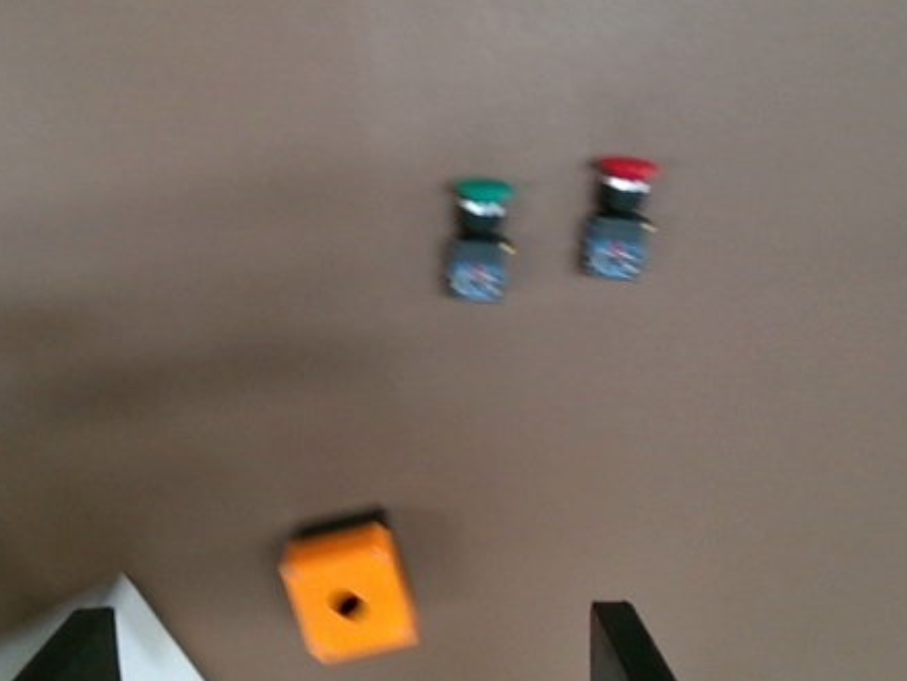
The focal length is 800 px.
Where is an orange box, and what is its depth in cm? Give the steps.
Position in the image: (342, 570)
Edge pixels: (292, 606), (402, 574)
Size in pixels = √((402 − 292)² + (606 − 574)²) = 115 px
Actual size ≈ 8.1 cm
Distance from the camera = focal length × actual size / size in pixels = 800 × 8.1 / 115 = 56.3 cm
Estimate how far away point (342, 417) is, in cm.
59.0
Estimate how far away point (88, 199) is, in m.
0.548
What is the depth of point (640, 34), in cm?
51.6
